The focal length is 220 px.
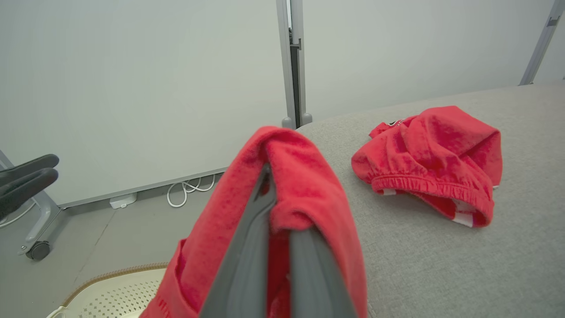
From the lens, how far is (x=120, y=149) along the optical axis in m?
0.739

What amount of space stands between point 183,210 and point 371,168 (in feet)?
2.449

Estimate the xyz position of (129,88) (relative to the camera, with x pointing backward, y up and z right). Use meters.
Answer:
(-0.646, 0.210, -0.460)

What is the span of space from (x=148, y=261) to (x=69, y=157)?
1.499 ft

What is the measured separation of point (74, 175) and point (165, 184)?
0.304 meters

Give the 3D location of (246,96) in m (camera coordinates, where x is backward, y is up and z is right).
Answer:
(-0.742, 0.208, -0.117)

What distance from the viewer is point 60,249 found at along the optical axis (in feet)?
2.356

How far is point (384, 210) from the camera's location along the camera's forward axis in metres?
0.273

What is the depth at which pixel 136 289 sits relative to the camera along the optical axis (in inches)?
19.18

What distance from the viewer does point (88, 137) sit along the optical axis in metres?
0.693

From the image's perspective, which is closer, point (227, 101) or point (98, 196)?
point (227, 101)

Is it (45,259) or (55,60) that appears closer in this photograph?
(55,60)

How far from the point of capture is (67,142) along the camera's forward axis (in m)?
0.685

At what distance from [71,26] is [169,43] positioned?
0.245 meters

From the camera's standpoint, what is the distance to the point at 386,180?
0.244 m

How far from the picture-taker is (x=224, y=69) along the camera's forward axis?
26.79 inches

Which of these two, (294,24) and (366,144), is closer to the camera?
(366,144)
